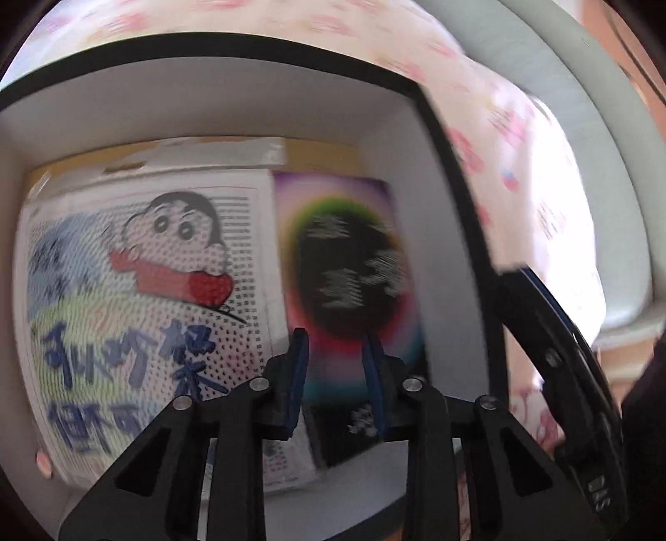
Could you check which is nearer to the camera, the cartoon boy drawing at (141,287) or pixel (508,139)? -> the cartoon boy drawing at (141,287)
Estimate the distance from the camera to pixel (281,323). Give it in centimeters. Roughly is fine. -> 13 centimetres
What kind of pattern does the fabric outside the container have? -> It is pale with scattered pink printed motifs.
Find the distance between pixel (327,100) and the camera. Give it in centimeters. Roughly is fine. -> 14 centimetres
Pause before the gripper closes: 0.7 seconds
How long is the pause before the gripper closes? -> The pause before the gripper closes is 0.7 seconds.
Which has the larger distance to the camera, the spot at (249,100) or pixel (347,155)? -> pixel (347,155)
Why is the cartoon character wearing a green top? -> The top is red, not green.
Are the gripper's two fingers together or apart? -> Apart, with a gap between them
